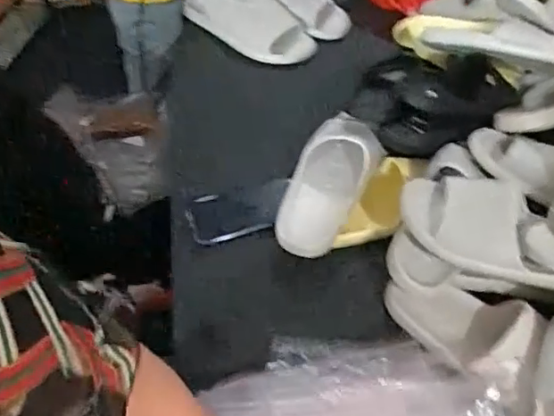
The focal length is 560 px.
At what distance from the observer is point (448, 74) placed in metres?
0.941

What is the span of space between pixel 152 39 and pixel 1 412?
42.19 inches

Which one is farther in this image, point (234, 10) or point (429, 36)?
point (234, 10)

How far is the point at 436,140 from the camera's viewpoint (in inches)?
32.29

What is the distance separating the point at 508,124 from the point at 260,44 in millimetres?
513

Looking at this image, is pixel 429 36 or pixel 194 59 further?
pixel 194 59

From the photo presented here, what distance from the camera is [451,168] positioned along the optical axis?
0.734m

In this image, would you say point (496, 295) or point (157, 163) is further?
point (157, 163)

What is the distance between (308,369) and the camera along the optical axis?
2.152ft

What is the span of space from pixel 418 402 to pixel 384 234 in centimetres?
24.0

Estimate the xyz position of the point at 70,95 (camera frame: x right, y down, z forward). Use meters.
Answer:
(-0.414, -0.229, 1.169)

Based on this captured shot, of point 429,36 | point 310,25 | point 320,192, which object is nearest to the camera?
point 320,192

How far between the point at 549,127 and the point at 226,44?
25.25 inches

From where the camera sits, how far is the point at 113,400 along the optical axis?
0.310 meters

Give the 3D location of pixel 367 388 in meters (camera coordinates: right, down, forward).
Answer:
(0.102, 0.200, 0.627)

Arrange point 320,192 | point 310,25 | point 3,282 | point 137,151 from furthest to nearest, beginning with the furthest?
point 137,151 → point 310,25 → point 320,192 → point 3,282

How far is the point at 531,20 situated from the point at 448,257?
0.422 metres

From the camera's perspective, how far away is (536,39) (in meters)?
0.821

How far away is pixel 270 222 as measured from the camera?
80.1 centimetres

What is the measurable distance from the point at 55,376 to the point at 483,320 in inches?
21.75

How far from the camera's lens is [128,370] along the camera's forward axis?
1.045 ft

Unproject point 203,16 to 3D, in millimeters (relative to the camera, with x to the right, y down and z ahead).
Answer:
(-143, -377, 1111)

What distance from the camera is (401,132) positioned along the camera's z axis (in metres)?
0.815
